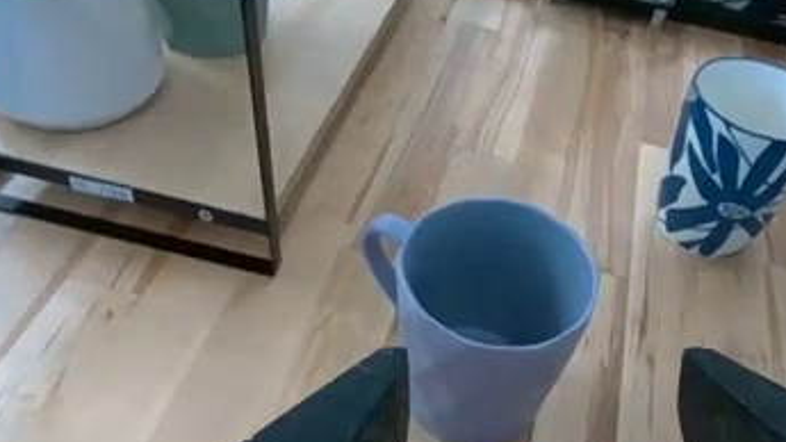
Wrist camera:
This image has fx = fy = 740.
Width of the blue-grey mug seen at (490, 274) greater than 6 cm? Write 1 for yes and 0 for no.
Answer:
1
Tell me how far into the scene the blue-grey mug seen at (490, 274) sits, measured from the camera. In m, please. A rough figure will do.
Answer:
about 0.37 m
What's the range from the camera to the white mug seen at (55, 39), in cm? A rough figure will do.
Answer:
about 37 cm
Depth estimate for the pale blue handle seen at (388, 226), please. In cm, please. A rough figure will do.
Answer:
about 35 cm
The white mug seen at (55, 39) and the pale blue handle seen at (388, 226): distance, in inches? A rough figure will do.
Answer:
about 8 in
